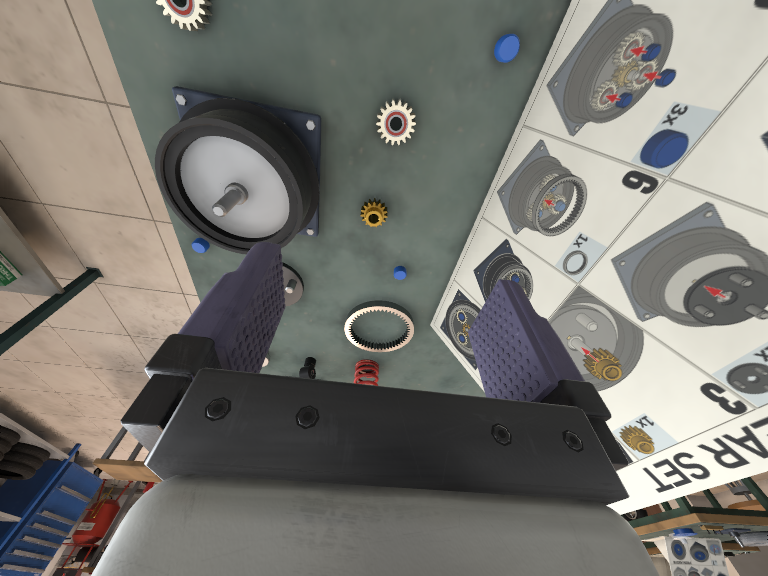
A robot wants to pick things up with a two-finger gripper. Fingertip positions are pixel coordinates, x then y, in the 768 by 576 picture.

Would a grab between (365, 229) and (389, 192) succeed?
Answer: Yes

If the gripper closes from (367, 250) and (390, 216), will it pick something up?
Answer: No

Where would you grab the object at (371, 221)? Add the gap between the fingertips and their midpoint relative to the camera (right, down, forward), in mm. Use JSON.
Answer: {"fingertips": [[341, 211], [405, 212]], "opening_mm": 79, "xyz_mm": [-13, -95, 345]}

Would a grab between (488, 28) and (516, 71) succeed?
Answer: Yes

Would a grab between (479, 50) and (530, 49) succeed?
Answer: Yes

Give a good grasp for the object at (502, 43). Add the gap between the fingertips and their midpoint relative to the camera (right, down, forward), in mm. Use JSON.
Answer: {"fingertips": [[498, 78], [511, 17]], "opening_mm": 41, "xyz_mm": [107, -211, 246]}

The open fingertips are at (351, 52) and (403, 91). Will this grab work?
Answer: No

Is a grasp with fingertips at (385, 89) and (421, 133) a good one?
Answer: Yes

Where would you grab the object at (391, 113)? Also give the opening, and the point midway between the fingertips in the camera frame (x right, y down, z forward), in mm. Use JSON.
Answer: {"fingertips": [[366, 126], [425, 116]], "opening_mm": 61, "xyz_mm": [12, -170, 283]}

